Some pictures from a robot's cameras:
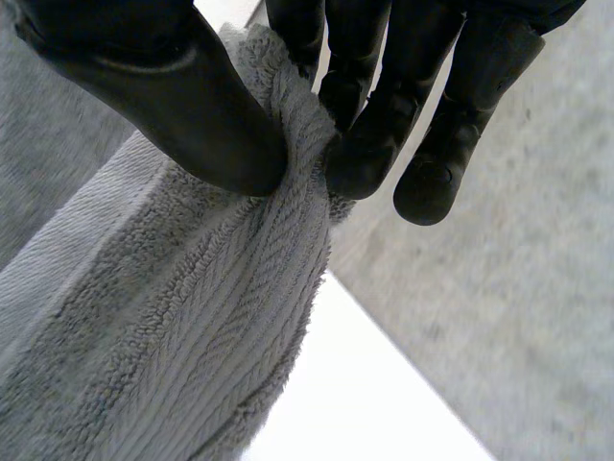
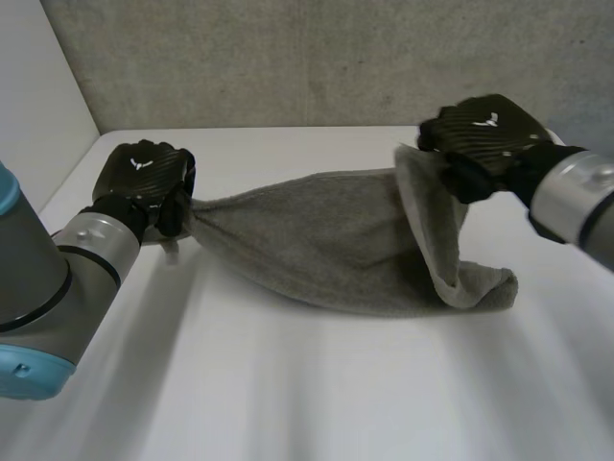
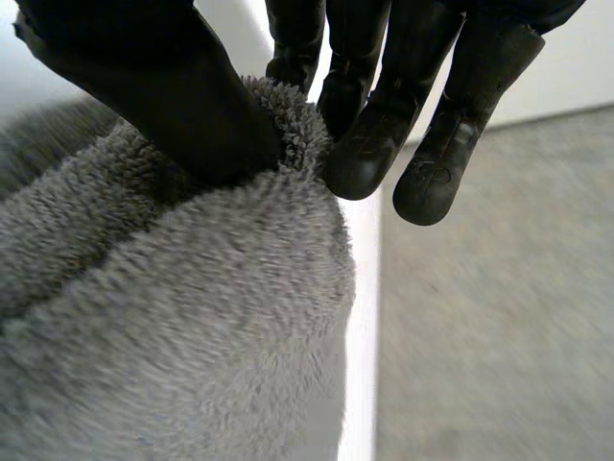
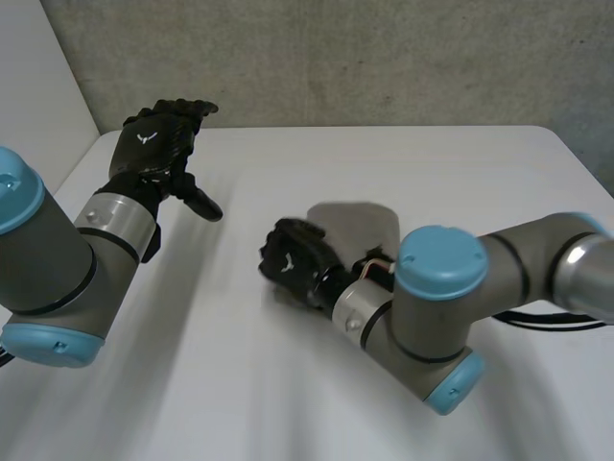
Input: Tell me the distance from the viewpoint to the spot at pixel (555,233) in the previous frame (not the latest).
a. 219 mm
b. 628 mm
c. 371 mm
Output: b
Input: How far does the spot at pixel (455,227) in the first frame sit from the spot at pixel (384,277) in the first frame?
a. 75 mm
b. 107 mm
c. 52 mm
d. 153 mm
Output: d
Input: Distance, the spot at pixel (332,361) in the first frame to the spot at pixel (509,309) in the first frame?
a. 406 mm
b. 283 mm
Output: b
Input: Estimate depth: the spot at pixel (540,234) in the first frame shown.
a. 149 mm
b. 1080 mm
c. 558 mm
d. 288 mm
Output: c
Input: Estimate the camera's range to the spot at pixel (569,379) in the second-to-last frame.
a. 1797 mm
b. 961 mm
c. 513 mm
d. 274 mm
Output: c
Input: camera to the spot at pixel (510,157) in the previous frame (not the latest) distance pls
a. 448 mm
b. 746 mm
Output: b
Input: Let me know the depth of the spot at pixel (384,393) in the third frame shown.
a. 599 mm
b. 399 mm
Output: a
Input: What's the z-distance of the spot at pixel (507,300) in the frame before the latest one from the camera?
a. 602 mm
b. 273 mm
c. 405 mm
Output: a
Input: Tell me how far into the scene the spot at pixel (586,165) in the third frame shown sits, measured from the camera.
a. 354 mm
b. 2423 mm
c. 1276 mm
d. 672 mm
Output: d
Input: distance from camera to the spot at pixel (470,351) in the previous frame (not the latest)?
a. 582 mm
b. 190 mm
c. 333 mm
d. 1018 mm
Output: a
